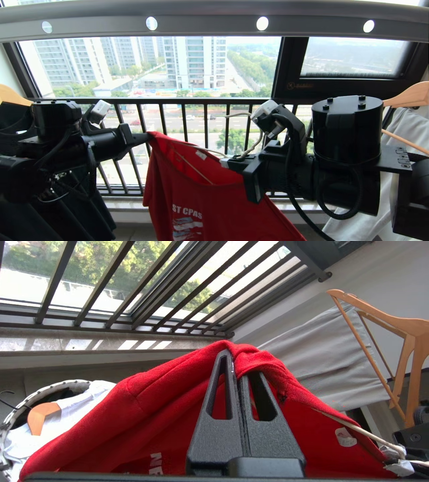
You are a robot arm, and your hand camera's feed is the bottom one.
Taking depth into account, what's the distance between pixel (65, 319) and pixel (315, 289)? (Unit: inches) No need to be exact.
51

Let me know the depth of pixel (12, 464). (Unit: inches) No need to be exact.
26

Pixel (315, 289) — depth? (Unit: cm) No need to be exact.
126

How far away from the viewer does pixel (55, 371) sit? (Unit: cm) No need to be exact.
111

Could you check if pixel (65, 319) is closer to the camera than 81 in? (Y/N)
Y

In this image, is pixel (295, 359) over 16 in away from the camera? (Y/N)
Y

